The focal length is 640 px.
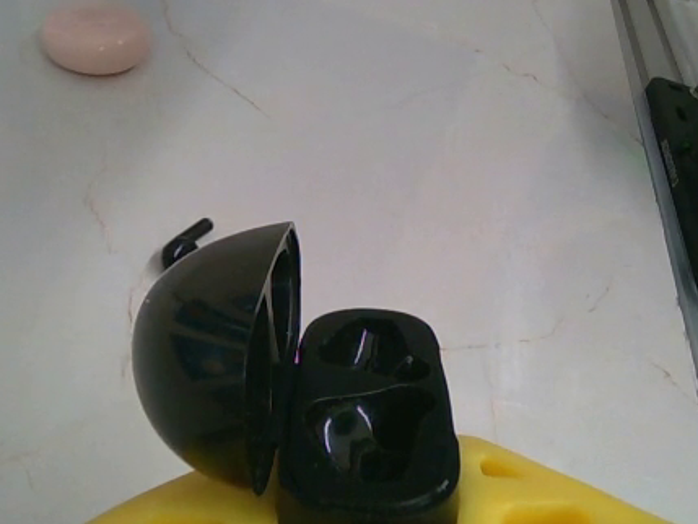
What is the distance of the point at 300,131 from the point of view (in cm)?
32.0

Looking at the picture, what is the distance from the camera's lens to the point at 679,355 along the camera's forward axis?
0.275 m

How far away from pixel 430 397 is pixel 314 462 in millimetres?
20

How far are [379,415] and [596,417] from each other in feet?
0.628

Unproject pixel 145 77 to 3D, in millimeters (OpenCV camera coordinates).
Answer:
(-103, -94, 321)

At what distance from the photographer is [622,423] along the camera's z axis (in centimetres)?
24.5

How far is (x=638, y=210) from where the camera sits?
0.341m

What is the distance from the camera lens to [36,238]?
0.241 meters

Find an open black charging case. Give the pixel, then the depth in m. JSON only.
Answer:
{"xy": [366, 453], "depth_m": 0.078}

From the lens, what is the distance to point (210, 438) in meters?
0.064

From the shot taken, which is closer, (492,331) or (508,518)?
(508,518)

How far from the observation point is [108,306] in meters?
0.228

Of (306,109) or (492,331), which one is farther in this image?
(306,109)

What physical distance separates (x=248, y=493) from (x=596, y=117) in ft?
1.260

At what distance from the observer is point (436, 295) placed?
0.878 ft

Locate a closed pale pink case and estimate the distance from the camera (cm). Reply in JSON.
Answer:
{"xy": [95, 38], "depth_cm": 30.2}

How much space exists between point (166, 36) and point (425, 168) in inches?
6.35

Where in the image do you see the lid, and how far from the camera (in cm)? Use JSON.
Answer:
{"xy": [209, 358], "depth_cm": 6.5}

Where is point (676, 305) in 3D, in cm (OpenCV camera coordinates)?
(15.4, 2.0, 29.7)

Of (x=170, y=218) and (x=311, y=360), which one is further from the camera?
(x=170, y=218)
